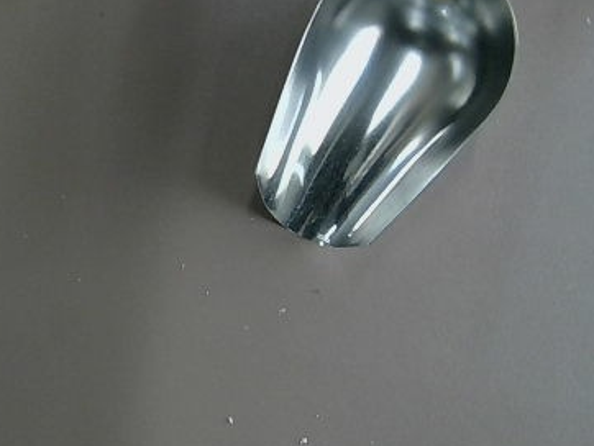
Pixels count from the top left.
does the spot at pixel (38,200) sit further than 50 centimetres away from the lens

No.

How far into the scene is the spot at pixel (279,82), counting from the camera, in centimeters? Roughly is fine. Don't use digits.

Forty centimetres.

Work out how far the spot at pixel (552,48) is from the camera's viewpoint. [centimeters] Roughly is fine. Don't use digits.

Forty-two centimetres.

